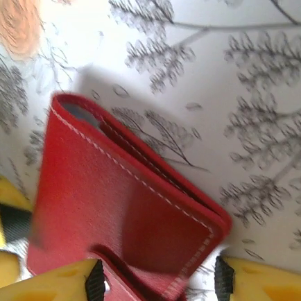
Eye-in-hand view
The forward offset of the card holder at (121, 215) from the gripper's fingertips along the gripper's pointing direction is 0.6 centimetres.
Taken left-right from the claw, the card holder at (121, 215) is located 1.3 centimetres left.
